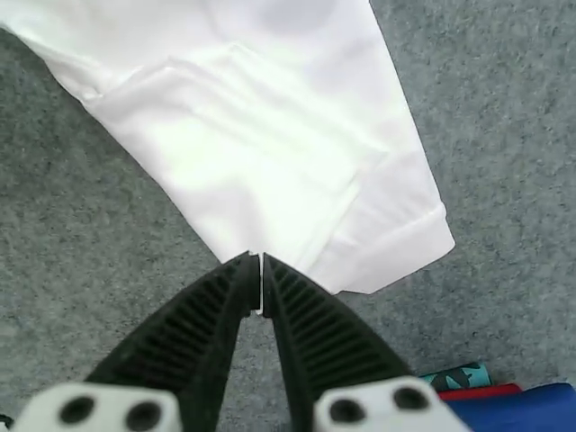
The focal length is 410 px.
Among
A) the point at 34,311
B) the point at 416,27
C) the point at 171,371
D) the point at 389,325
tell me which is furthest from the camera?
the point at 389,325

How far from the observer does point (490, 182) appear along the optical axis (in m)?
0.231

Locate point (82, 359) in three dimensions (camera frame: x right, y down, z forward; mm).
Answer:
(-118, 87, 242)

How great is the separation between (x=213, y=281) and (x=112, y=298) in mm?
142

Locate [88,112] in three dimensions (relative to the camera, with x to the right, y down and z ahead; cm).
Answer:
(-9.3, -4.7, 19.6)

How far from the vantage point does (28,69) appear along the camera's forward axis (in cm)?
18.7

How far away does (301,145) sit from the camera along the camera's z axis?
0.209 metres

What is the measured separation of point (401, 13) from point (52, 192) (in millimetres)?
193

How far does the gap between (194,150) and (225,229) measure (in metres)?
0.042

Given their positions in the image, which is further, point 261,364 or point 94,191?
point 261,364

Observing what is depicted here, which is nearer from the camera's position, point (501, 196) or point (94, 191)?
point (94, 191)

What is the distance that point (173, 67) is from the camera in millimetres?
191

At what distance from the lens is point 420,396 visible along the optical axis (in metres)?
0.077

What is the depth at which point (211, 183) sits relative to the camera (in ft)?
0.669

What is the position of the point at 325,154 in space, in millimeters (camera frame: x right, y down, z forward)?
(22, -30, 212)

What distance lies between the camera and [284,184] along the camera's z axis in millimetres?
210

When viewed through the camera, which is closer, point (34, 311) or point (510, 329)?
point (34, 311)

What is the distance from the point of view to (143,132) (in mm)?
198

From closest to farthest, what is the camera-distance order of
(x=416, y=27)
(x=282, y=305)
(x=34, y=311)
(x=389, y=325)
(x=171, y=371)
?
(x=171, y=371) < (x=282, y=305) < (x=416, y=27) < (x=34, y=311) < (x=389, y=325)

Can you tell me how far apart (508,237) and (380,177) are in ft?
0.303

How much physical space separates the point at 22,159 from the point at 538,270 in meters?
0.297

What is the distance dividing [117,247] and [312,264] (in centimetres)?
10.5

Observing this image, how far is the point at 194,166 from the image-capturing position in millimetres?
202
